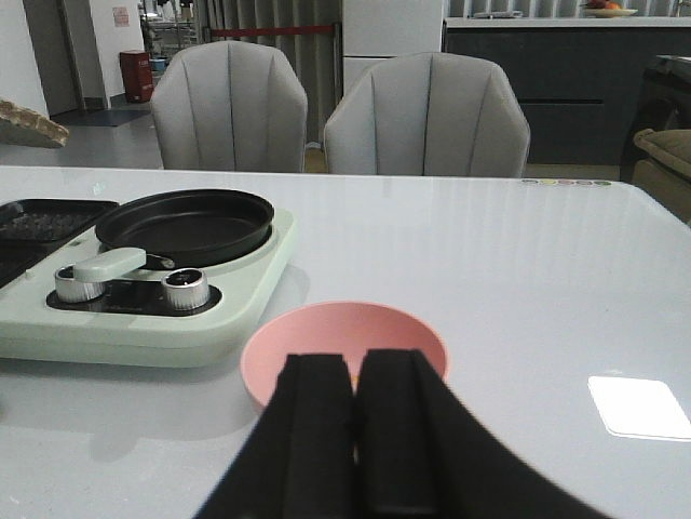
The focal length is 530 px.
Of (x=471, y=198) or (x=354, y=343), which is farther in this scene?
(x=471, y=198)

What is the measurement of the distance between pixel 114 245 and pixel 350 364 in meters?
0.233

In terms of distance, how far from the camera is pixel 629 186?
2.741 feet

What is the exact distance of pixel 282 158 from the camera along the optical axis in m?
1.770

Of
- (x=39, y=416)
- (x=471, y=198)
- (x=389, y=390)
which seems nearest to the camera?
(x=389, y=390)

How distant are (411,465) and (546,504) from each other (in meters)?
0.022

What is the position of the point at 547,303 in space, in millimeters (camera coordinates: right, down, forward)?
(196, 53, 509)

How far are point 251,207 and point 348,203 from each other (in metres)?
0.243

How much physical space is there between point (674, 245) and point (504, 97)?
678mm

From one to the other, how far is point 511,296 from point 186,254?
1.010 ft

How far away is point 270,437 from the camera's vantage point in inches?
3.33

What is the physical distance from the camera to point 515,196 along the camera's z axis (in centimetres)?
80.1

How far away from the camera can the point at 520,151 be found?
1174mm

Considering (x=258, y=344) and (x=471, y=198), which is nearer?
(x=258, y=344)

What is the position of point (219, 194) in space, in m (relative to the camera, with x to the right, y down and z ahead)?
(-0.134, -0.058, 0.579)

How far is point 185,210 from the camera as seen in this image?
22.70 inches

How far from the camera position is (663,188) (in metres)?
1.441

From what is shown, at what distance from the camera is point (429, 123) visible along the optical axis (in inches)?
52.31

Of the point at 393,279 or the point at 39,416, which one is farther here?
the point at 393,279

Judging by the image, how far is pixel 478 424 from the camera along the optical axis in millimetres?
86

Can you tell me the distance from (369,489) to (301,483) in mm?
10

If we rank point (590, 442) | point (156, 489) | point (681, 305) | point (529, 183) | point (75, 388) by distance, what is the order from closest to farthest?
1. point (156, 489)
2. point (590, 442)
3. point (75, 388)
4. point (681, 305)
5. point (529, 183)

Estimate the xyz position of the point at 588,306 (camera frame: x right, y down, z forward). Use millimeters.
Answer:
(232, 56, 504)
